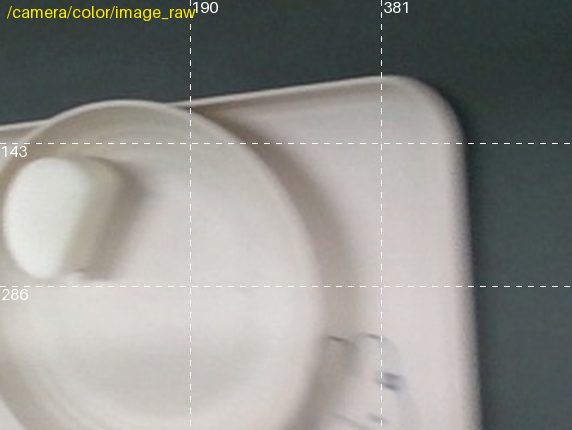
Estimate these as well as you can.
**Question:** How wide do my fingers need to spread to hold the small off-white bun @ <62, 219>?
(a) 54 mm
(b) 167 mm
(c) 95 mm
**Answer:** (a)

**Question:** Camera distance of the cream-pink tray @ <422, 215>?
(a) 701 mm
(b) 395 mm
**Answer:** (b)

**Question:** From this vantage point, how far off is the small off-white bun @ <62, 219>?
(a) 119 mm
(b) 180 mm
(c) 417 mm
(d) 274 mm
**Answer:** (c)

